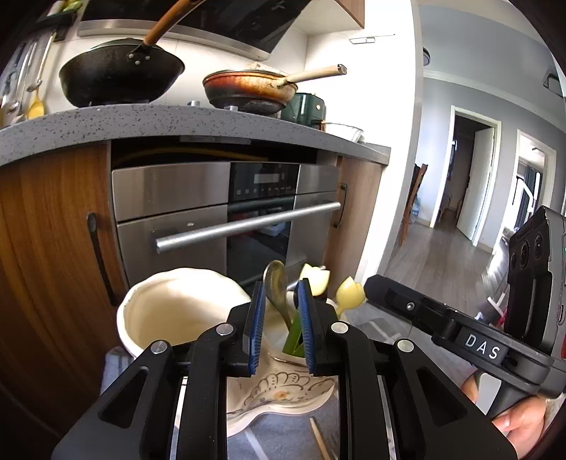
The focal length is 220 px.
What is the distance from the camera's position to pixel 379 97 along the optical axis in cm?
83.3

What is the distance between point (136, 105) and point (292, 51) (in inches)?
47.79

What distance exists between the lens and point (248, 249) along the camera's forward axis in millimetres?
469

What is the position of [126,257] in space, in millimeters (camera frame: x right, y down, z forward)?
(-239, 36, 268)

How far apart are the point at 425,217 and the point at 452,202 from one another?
57.25 inches

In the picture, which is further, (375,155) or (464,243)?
(464,243)

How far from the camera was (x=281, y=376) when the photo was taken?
13.0cm

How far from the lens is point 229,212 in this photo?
1.296 feet

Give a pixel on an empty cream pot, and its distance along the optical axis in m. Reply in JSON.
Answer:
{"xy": [170, 311], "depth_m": 0.130}

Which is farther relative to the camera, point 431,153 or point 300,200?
point 431,153

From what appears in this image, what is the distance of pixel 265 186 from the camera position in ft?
1.453

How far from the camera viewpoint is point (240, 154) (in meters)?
0.475

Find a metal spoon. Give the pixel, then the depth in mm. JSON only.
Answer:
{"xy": [278, 288], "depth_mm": 179}

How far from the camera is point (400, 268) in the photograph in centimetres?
160.4

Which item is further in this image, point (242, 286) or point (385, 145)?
point (385, 145)

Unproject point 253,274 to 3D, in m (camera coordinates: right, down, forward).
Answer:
(-0.070, 0.096, 0.510)

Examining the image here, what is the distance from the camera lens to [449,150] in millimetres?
2390

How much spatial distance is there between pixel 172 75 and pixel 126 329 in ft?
1.838

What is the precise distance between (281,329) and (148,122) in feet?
0.908
